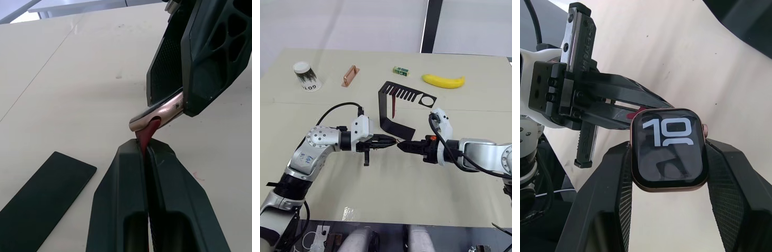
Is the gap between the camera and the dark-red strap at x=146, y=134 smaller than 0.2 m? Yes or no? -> Yes.
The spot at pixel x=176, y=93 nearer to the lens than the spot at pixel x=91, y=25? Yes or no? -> Yes.
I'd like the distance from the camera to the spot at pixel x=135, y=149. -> 0.081 m.
